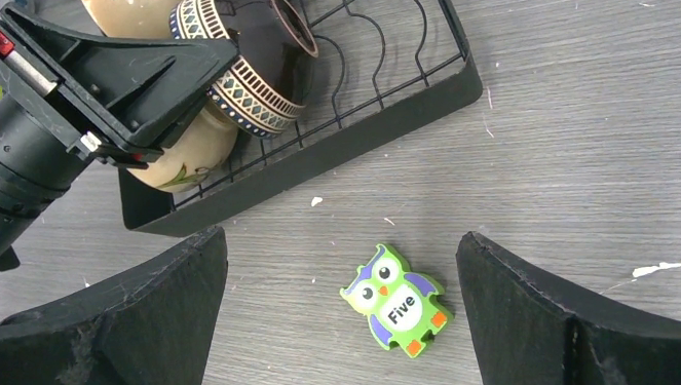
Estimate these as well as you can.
Question: Need depth of the point at (490,97) from the camera.
Answer: 0.312 m

Question: How much more distant from the viewpoint is the point at (29,234) than the point at (348,199)?
Answer: 0.182 m

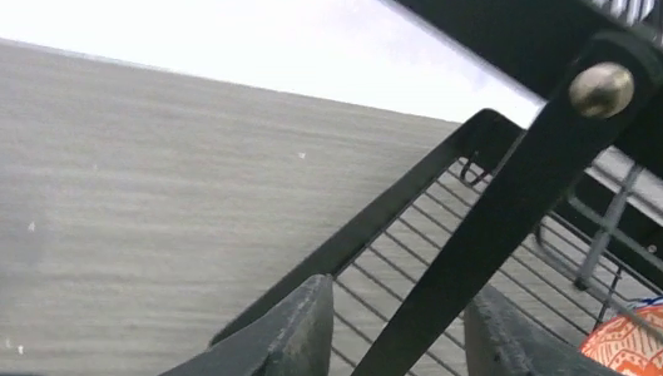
Question: Need depth of the point at (201,134) from the camera.
Answer: 0.399 m

Question: How much more distant from the viewpoint is the point at (20,302) than the point at (325,352)?
Answer: 0.154 m

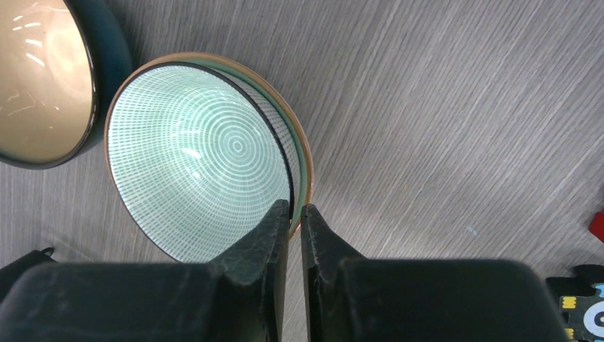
Question: Need depth of the point at (584,234) from the camera.
Answer: 0.205 m

